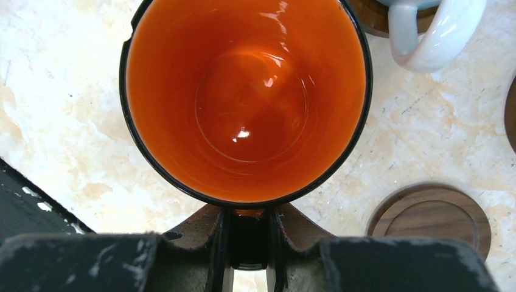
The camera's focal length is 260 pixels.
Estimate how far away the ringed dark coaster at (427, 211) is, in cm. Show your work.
True size ≈ 8.1 cm
Edge pixels: (380, 205), (489, 228)
Size in the image = √((489 − 380)² + (228 − 205)²) = 111 px
Depth = focal length × true size ÷ size in the image = 260 × 8.1 ÷ 111 = 19.0 cm
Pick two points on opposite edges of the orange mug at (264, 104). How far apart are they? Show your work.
True size ≈ 8.6 cm
Edge pixels: (122, 104), (369, 104)
Size in the image = 369 − 122 = 247 px
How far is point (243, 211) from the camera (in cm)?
10.5
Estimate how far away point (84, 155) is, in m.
0.202
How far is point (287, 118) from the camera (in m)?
0.161
